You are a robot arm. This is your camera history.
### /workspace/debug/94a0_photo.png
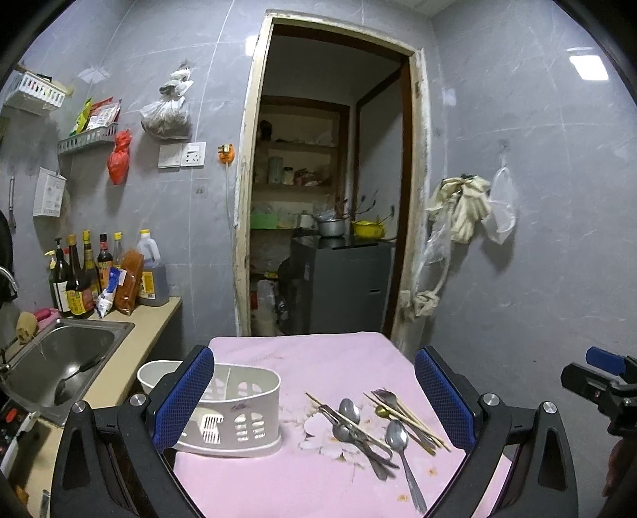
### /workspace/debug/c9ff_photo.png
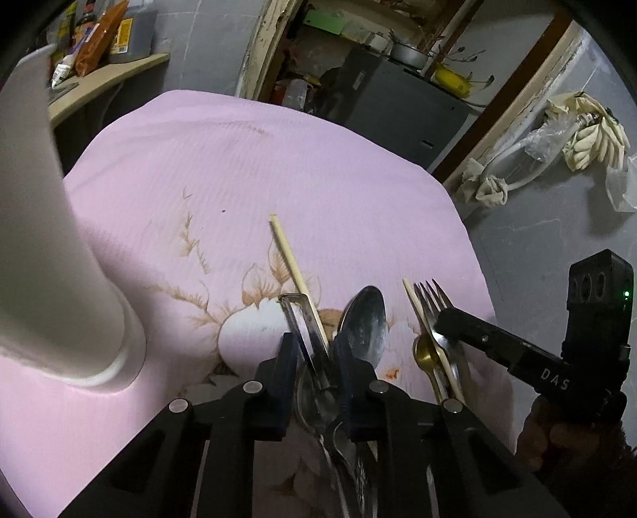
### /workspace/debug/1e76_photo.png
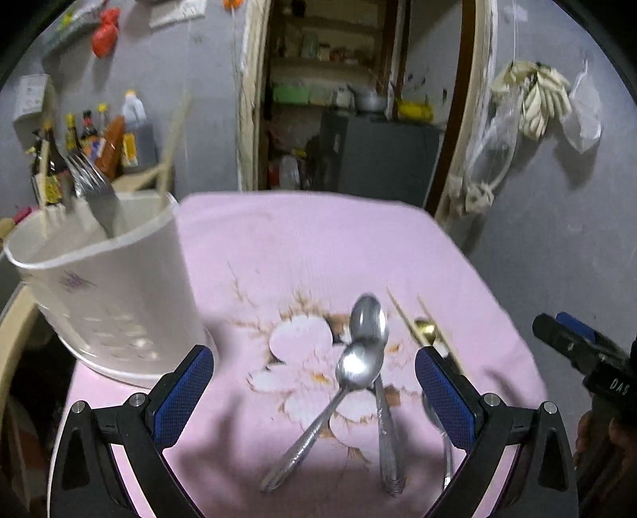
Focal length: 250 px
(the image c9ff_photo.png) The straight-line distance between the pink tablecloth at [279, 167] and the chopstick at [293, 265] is 9.5 centimetres.
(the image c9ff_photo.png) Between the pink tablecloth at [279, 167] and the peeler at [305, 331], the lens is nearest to the peeler.
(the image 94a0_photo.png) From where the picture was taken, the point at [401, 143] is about 126.3 centimetres away.
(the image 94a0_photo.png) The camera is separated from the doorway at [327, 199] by 216.6 centimetres.
